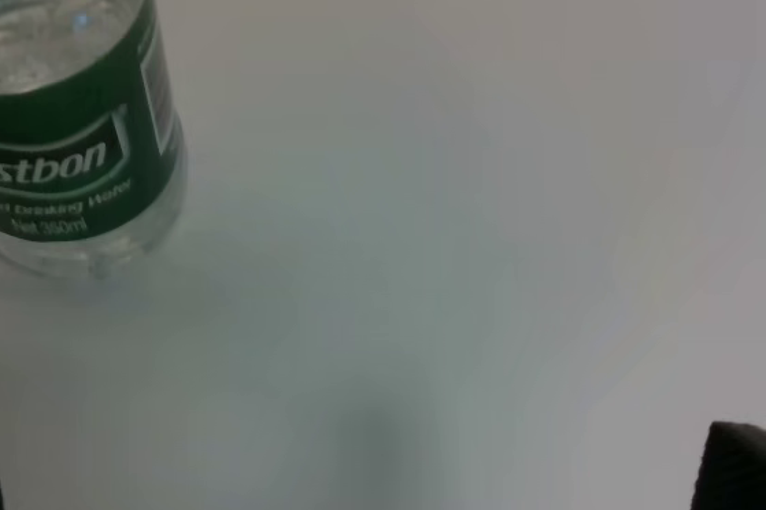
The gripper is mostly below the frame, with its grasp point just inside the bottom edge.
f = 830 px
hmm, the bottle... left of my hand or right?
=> left
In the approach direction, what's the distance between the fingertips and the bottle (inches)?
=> 2.3
